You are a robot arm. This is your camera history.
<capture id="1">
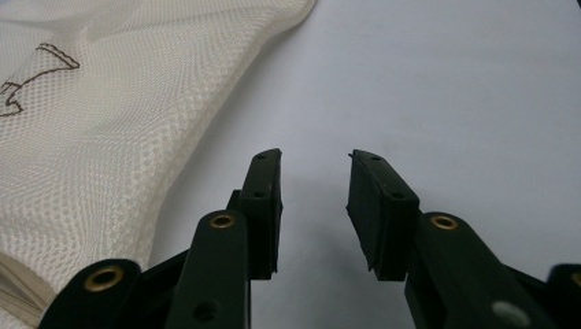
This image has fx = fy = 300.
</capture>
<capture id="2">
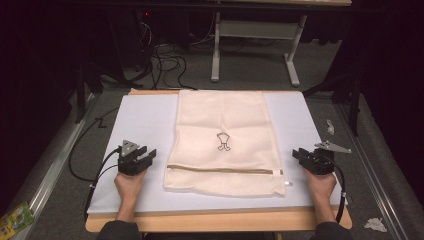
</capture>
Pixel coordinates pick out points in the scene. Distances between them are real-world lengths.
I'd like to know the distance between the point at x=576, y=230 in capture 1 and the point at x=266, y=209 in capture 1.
~4.7 inches
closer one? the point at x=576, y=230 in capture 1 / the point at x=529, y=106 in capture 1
the point at x=576, y=230 in capture 1
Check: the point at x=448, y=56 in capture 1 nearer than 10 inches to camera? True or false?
true
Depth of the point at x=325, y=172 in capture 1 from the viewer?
~5.7 inches
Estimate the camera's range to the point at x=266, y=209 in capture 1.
~2.9 inches
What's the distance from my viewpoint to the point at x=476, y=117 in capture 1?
~5.9 inches
